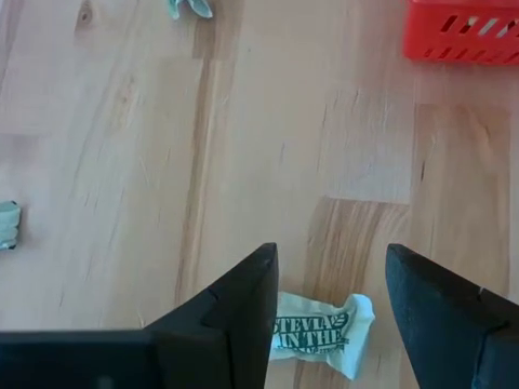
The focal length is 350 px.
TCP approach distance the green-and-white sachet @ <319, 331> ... 0.6 in
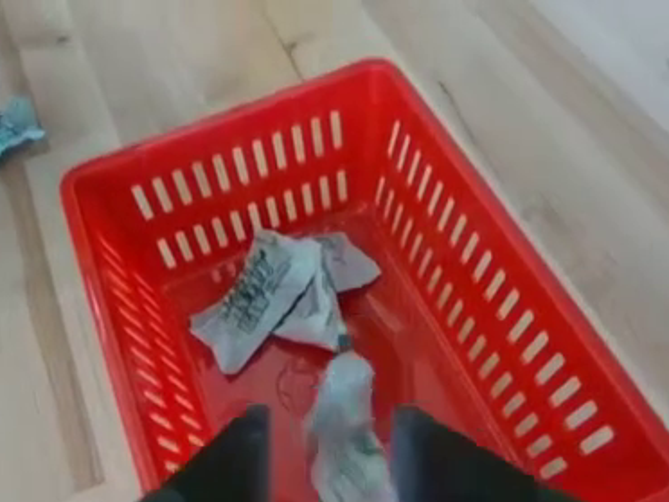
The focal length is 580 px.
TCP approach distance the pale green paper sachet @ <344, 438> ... 2.5 in
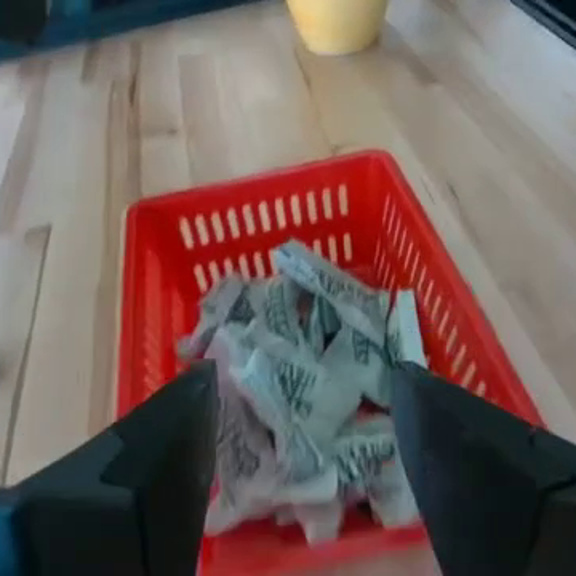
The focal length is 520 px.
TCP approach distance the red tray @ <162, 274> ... 4.6 in
